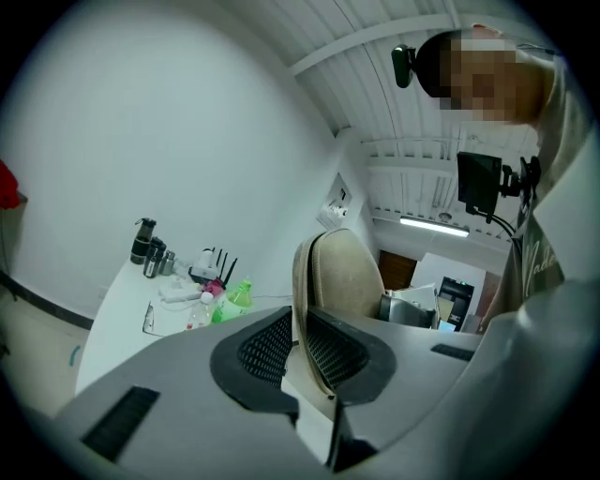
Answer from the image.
[INFO] the spot at [240, 305] vs the spot at [249, 125] farther: the spot at [249, 125]
[INFO] the spot at [415, 242] vs the spot at [224, 273] farther: the spot at [415, 242]
[INFO] the spot at [258, 132] vs the spot at [212, 143] farther: the spot at [258, 132]
[INFO] measured distance the spot at [249, 125] to the spot at [240, 305]: 118.6 centimeters
[INFO] depth reading for the spot at [260, 306]: 114.0 centimeters
